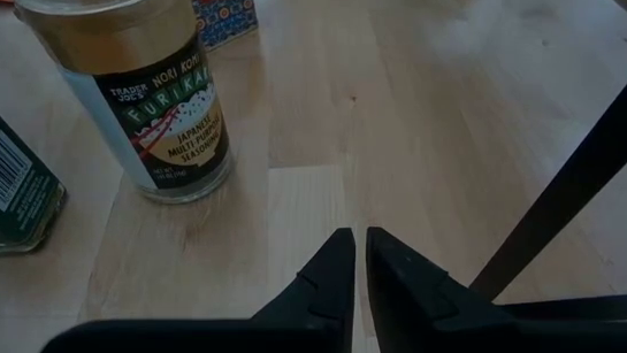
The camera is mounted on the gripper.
the point at [276, 31] depth (from camera) ... 32.0 centimetres
the point at [170, 159] z distance from camera ... 18.9 centimetres
nearest to cam (the point at [47, 187]|the point at [598, 101]) ... The point at [47, 187]
the point at [529, 247] distance from lens ... 10.9 centimetres
the point at [406, 142] distance from lens ... 24.3 centimetres
sensor-to-point at [388, 206] distance ... 21.3 centimetres
